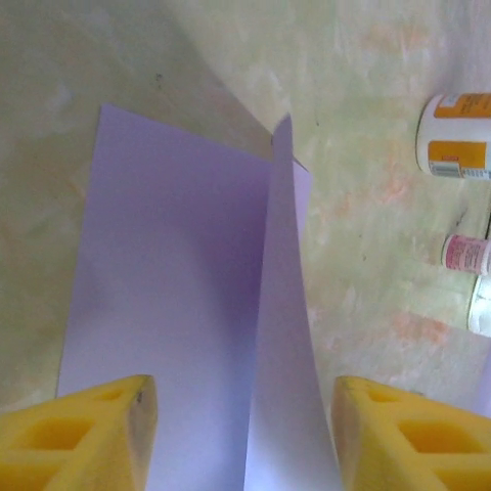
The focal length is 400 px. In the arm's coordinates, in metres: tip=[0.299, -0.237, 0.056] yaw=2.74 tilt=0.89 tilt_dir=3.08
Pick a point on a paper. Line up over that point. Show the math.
Paper: pixel (165, 301)
Where the gripper would land: (140, 319)
Error right in the image ≈ 0.010 m
Error up in the image ≈ 0.003 m
Image right, in the arm's axes = (cos(yaw), sin(yaw)) = (cos(2.74), sin(2.74)) = (-0.920, 0.391)
Image up, in the arm's axes = (-sin(yaw), cos(yaw)) = (-0.391, -0.920)
Move = error right × image right + error up × image up = 0.010 × (-0.920, 0.391) + 0.003 × (-0.391, -0.920) = (-0.010, 0.001) m
Target = tip + move = (0.299, -0.237) + (-0.010, 0.001) = (0.289, -0.236) m
Length of the move = √((-0.010)² + 0.001²) = 0.010 m
Lined up before moving (within 0.02 m)? 0.010 < 0.02, so yes
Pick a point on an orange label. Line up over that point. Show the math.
Orange label: pixel (467, 104)
Where the gripper would land: (140, 319)
Error right in the image ≈ 0.204 m
Error up in the image ≈ 0.076 m
Image right, in the arm's axes = (cos(yaw), sin(yaw)) = (cos(2.74), sin(2.74)) = (-0.920, 0.391)
Image up, in the arm's axes = (-sin(yaw), cos(yaw)) = (-0.391, -0.920)
Move = error right × image right + error up × image up = 0.204 × (-0.920, 0.391) + 0.076 × (-0.391, -0.920) = (-0.217, 0.010) m
Target = tip + move = (0.299, -0.237) + (-0.217, 0.010) = (0.082, -0.227) m
Length of the move = √((-0.217)² + 0.010²) = 0.217 m
Lined up before moving (within 0.02 m)? 0.217 ≥ 0.02, so no
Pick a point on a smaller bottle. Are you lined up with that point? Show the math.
Smaller bottle: pixel (470, 255)
Where the gripper would land: (140, 319)
Error right in the image ≈ 0.286 m
Error up in the image ≈ -0.032 m (measured parallel to the ground, though from here the point appears above the landing spot)
Image right, in the arm's axes = (cos(yaw), sin(yaw)) = (cos(2.74), sin(2.74)) = (-0.920, 0.391)
Image up, in the arm's axes = (-sin(yaw), cos(yaw)) = (-0.391, -0.920)
Move = error right × image right + error up × image up = 0.286 × (-0.920, 0.391) + (-0.032) × (-0.391, -0.920) = (-0.251, 0.141) m
Target = tip + move = (0.299, -0.237) + (-0.251, 0.141) = (0.048, -0.096) m
Length of the move = √((-0.251)² + 0.141²) = 0.288 m
Lined up (within 0.02 m)? 0.288 ≥ 0.02, so no
